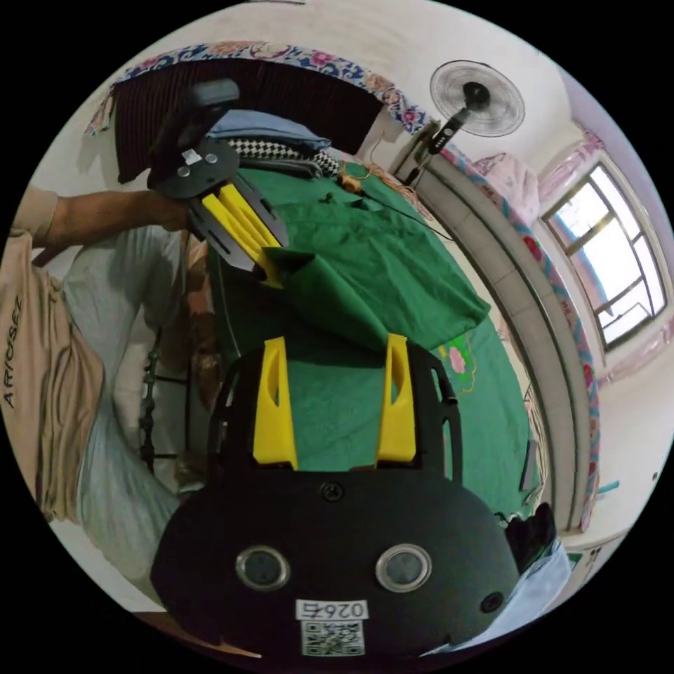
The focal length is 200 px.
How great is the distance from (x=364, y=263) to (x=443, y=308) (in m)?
0.290

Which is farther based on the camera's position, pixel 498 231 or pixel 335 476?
pixel 498 231

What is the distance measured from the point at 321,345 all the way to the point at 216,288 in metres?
0.242

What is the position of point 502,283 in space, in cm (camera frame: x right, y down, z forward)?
(138.4, -47.8, 123.7)

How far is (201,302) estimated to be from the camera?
1.136 ft

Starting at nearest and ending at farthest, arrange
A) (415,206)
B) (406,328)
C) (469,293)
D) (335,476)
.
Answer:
(335,476) → (406,328) → (469,293) → (415,206)

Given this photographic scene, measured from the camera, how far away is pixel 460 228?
137.8 centimetres

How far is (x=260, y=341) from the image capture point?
0.339m

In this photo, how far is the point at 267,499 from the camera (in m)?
0.042

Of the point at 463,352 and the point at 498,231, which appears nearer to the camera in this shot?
the point at 463,352

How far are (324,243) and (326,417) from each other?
405mm

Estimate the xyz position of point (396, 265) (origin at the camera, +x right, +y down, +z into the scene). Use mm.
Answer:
(173, -213, 512)

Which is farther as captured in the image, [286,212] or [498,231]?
[498,231]

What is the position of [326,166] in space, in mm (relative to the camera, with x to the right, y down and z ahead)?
(-37, -758, 650)

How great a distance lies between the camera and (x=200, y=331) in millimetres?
329

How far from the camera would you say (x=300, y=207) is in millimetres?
476

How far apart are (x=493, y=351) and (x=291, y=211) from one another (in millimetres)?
880

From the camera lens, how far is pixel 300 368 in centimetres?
35.3

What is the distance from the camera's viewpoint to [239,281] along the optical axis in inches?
14.09

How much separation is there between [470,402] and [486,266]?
145.9 cm

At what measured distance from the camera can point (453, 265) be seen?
2.549 feet

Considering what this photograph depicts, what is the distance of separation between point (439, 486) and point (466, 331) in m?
0.689

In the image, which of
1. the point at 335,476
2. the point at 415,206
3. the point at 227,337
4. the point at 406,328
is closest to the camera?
the point at 335,476
